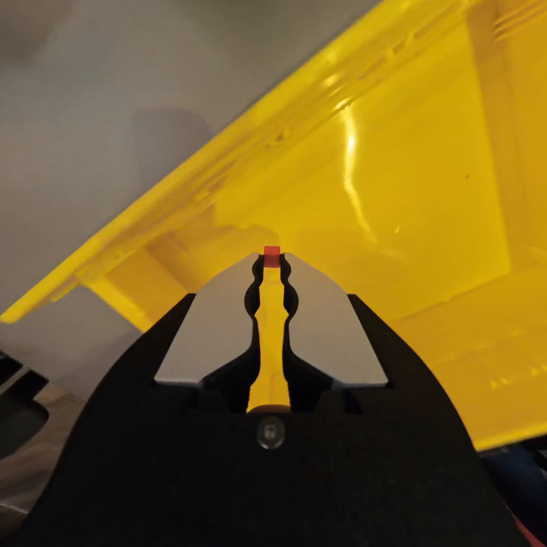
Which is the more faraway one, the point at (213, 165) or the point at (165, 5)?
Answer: The point at (165, 5).
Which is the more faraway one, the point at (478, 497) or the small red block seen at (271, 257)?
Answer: The small red block seen at (271, 257).
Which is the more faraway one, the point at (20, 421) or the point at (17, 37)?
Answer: The point at (20, 421).
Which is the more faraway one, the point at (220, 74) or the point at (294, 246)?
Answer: The point at (294, 246).
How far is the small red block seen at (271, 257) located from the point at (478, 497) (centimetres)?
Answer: 11.5cm.
